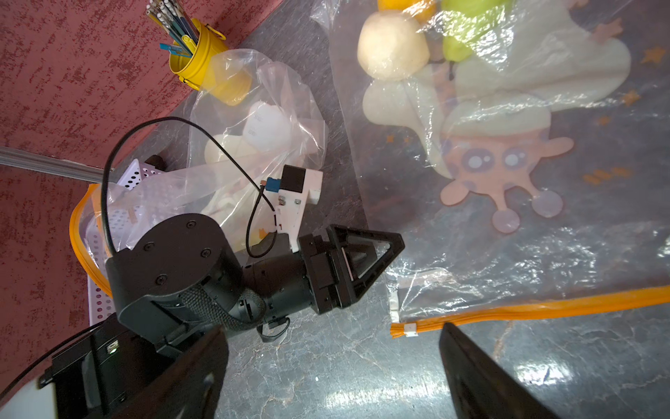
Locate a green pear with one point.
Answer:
(461,47)

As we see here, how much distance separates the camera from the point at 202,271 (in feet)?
0.478

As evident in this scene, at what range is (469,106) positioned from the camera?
0.279 m

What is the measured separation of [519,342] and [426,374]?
0.097 meters

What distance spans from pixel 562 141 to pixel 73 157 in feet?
3.719

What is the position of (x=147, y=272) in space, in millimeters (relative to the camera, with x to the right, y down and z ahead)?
(-112, 38, 143)

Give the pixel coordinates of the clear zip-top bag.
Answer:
(508, 254)

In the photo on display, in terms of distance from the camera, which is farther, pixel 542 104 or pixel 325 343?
pixel 325 343

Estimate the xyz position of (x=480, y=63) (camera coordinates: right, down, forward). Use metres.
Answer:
(0.179, -0.159, 0.281)

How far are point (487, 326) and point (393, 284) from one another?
10.0 centimetres

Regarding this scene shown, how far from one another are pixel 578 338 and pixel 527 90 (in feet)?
0.761

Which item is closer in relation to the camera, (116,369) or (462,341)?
(462,341)

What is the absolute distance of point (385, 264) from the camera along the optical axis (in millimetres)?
222

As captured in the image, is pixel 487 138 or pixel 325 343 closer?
pixel 487 138

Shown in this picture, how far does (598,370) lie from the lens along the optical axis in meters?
0.200

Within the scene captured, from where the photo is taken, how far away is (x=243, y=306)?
195 mm

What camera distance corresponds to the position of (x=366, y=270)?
22.9 cm

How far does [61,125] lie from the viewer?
0.617 meters

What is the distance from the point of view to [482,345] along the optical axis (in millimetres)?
240
